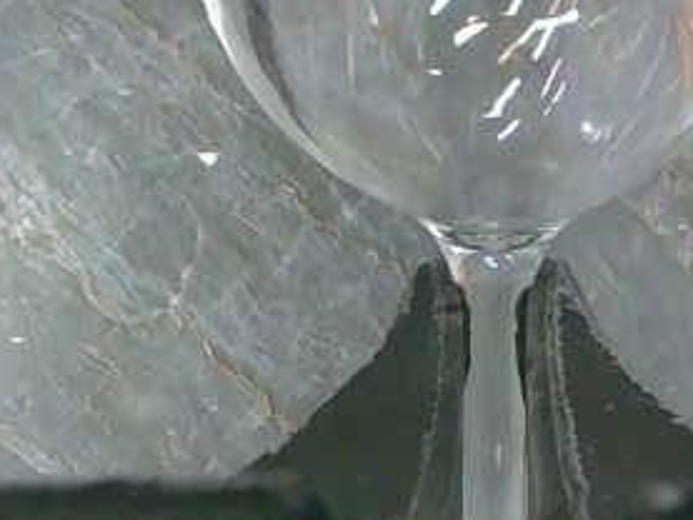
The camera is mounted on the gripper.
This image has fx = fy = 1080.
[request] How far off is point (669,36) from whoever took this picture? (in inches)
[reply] 4.1
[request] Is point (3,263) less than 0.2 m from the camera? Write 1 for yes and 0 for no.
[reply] 0
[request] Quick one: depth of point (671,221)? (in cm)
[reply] 32.7
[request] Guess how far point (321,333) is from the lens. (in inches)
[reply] 11.7
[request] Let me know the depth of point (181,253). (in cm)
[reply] 29.5
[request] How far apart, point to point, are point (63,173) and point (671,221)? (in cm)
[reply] 17.7
